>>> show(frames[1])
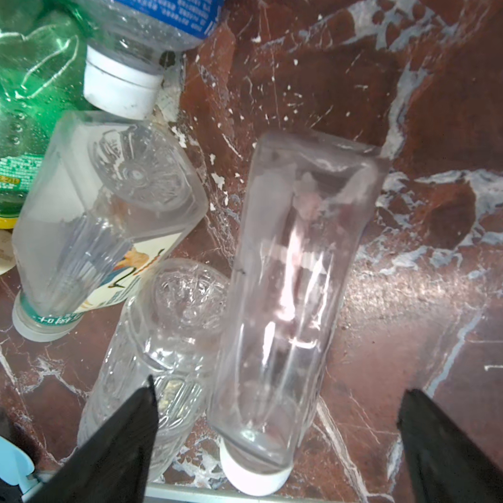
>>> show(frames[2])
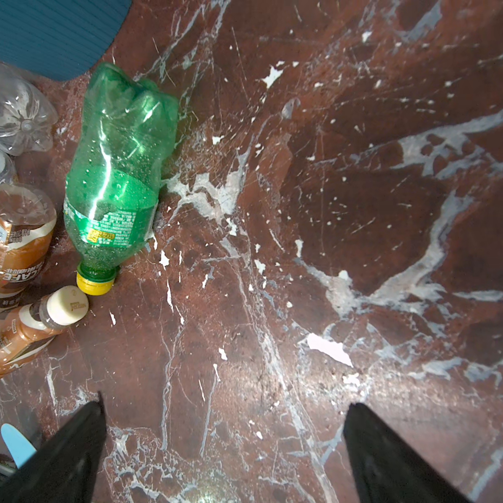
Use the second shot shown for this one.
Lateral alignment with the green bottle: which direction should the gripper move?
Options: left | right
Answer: left
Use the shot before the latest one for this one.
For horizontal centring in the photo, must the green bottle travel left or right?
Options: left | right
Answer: right
